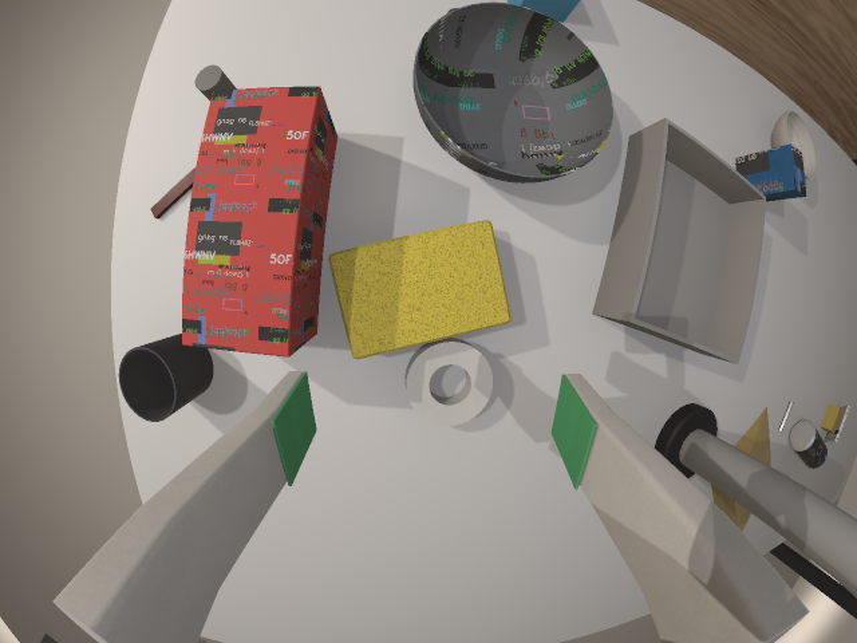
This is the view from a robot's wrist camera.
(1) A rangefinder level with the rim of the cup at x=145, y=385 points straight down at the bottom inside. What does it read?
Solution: 58 millimeters
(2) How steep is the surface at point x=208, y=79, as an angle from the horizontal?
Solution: 1 degree
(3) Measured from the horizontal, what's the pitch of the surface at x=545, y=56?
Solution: 60 degrees
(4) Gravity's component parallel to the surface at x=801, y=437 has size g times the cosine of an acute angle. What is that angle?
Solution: 0 degrees
